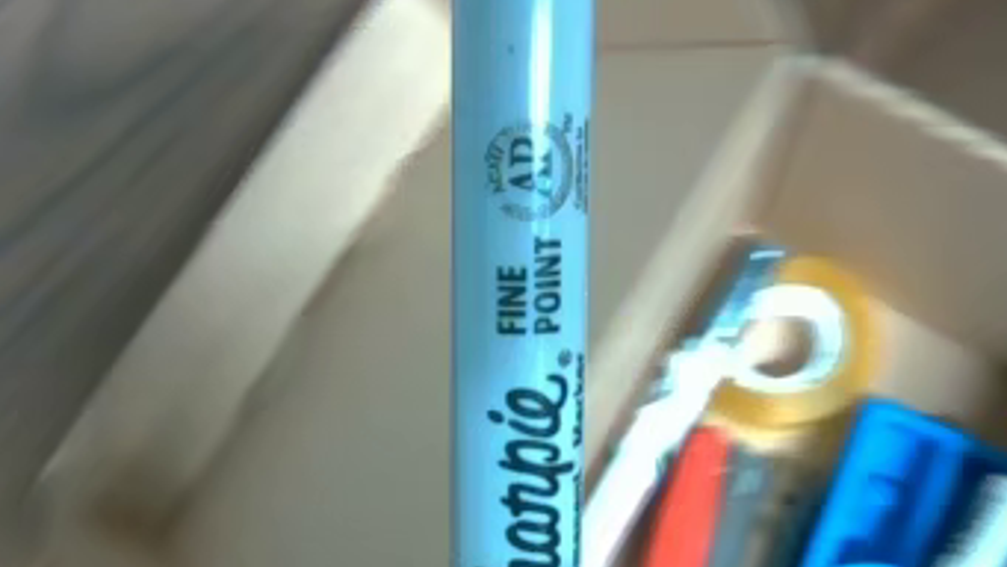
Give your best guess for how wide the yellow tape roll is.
40 millimetres

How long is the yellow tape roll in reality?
57 millimetres

